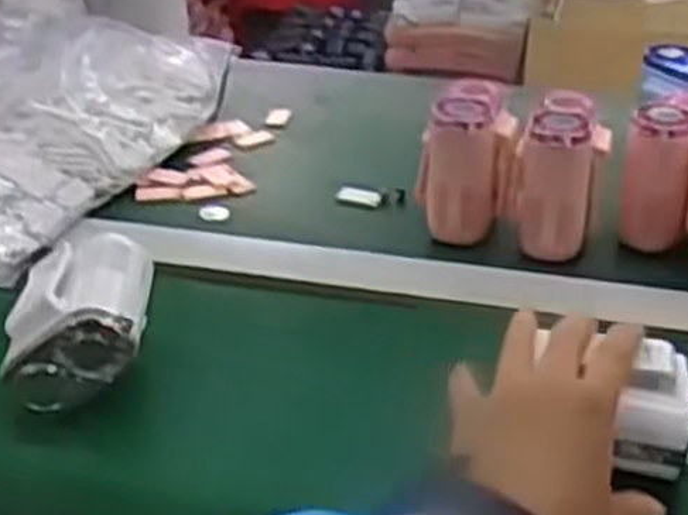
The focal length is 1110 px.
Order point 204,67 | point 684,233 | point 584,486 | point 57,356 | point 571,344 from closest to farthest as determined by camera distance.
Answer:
point 584,486 < point 571,344 < point 57,356 < point 684,233 < point 204,67

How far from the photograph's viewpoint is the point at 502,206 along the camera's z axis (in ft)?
2.233

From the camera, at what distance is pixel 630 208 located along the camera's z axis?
0.666 metres

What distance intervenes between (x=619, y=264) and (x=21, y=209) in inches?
14.50

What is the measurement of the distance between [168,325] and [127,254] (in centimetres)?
4.6

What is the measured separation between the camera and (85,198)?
28.29 inches

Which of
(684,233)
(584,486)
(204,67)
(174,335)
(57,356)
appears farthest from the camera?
(204,67)

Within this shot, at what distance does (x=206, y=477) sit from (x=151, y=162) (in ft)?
0.884

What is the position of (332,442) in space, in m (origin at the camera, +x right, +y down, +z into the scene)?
(-0.006, 0.101, 0.603)

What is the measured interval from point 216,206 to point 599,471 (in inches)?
15.33

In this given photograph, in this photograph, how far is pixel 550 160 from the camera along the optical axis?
625 millimetres

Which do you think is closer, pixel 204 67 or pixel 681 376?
pixel 681 376

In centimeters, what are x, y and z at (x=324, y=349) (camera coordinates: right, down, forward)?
(-1.1, 5.1, 61.1)

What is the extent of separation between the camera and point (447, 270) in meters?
0.637

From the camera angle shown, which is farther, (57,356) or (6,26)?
(6,26)

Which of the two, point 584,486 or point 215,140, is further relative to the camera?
point 215,140

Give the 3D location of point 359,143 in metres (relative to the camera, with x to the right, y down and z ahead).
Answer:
(0.012, -0.087, 0.848)

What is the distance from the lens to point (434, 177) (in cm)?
66.9

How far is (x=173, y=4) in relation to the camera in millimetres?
1237

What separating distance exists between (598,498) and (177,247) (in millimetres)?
288

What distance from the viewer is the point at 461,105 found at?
0.655 meters

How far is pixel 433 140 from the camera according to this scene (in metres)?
0.663

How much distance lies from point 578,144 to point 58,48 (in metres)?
0.441
